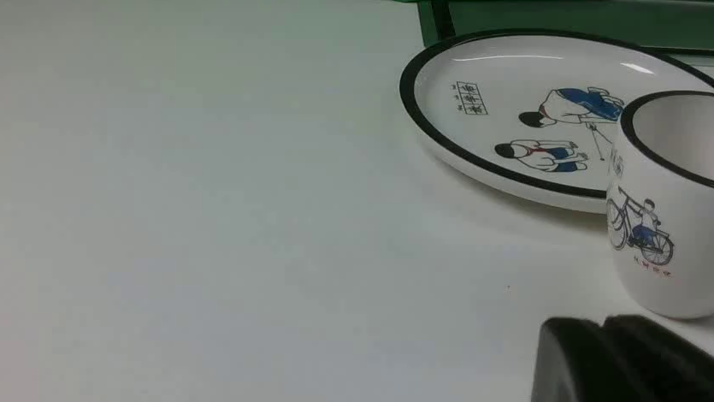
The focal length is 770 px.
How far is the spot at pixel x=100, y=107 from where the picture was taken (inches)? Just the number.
17.7

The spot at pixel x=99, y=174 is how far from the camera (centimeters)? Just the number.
39.3

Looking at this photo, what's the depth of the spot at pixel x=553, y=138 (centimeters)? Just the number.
43.7

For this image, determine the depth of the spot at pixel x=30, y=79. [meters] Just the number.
0.473

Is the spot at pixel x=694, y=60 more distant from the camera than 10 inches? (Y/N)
Y

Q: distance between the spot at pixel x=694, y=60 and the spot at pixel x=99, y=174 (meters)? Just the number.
0.400

